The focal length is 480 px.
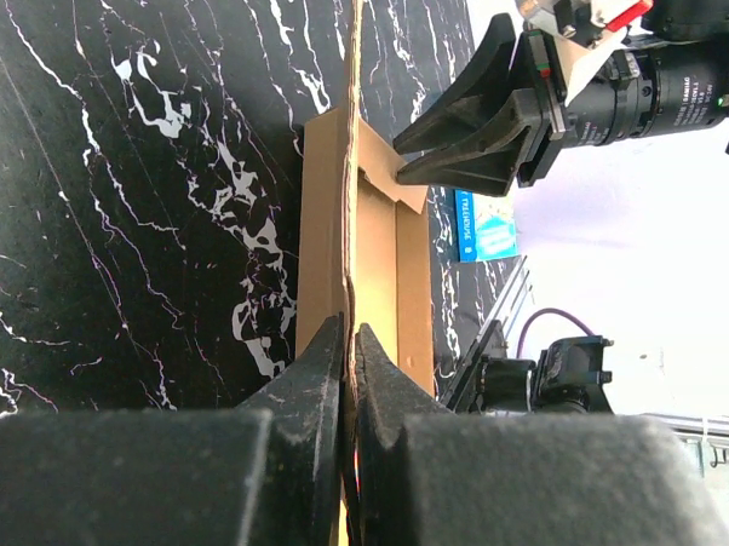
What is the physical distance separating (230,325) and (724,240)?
69.2 cm

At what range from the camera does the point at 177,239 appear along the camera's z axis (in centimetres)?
22.9

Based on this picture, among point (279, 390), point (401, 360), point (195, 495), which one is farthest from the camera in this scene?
point (401, 360)

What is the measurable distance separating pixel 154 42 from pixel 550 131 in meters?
0.21

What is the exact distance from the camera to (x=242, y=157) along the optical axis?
26.8 centimetres

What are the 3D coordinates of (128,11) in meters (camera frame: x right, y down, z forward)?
(-0.107, -0.119, 0.212)

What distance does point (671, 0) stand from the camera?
26.7 centimetres

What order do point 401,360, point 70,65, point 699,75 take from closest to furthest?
point 70,65 < point 699,75 < point 401,360

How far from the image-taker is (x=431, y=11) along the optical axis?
20.30 inches

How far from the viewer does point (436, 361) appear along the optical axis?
0.48 m

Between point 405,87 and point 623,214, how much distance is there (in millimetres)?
427

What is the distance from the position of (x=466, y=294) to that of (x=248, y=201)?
35.5 cm

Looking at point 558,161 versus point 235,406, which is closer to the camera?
point 235,406

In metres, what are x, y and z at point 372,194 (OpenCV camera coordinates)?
(0.006, -0.061, 0.370)

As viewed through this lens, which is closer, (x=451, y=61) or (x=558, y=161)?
(x=451, y=61)

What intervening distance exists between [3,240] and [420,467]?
19.1cm

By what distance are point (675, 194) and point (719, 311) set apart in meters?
0.19

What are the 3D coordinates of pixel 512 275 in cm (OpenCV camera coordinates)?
(22.9, 0.4, 74.0)

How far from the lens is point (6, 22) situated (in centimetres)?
17.0

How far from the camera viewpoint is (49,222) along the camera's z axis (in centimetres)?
17.9

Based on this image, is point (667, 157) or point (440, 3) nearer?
point (440, 3)

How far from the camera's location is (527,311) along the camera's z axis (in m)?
0.80

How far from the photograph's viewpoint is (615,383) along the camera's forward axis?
0.48 meters
